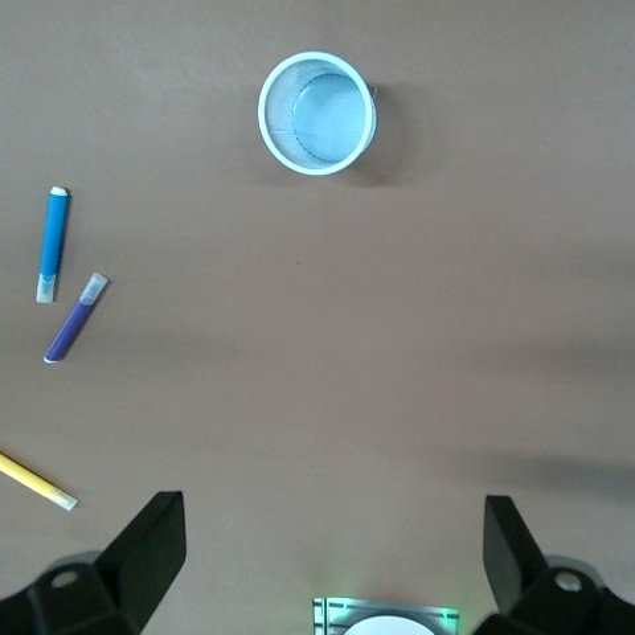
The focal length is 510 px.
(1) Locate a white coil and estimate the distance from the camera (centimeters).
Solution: This image doesn't seem to have a white coil in it.
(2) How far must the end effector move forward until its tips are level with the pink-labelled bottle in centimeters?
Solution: There isn't a pink-labelled bottle in this view.
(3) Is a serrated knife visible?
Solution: No.
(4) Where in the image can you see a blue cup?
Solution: (319,113)
